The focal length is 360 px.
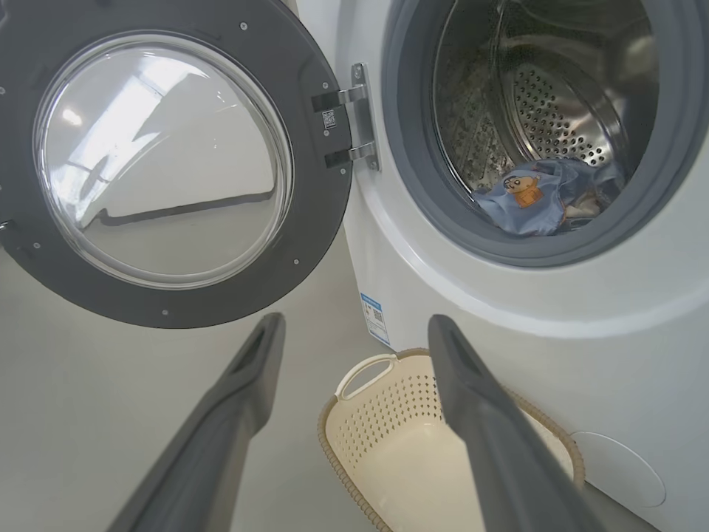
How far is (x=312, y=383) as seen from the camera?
0.736 metres

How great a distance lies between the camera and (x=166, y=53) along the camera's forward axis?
1.322 feet

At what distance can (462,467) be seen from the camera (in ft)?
1.761

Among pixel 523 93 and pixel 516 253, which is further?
pixel 523 93

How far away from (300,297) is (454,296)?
0.594 meters

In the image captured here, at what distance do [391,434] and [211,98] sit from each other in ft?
1.818

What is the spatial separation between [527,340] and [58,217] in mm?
578

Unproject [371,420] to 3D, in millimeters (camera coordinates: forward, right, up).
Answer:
(567, 27, -248)

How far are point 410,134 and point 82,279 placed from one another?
18.80 inches

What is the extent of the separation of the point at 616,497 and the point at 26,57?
2.773 feet

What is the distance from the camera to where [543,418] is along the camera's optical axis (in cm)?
43.0

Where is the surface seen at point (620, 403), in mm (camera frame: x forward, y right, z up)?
(374, 281, -146)

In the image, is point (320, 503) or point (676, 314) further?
point (320, 503)

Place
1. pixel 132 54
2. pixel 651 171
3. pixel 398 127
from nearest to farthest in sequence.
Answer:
pixel 651 171 < pixel 132 54 < pixel 398 127

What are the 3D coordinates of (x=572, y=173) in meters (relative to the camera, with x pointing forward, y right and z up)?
(0.456, 0.266, 0.113)

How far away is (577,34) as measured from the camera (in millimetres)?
600

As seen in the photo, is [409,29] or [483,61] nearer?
[409,29]

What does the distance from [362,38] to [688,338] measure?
1.548 ft

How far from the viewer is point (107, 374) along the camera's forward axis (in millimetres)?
872

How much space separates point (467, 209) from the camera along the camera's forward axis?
20.13 inches

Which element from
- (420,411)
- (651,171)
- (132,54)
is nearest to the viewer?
(651,171)

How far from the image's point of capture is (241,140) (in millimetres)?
446

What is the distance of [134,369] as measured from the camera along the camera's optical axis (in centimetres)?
87.5
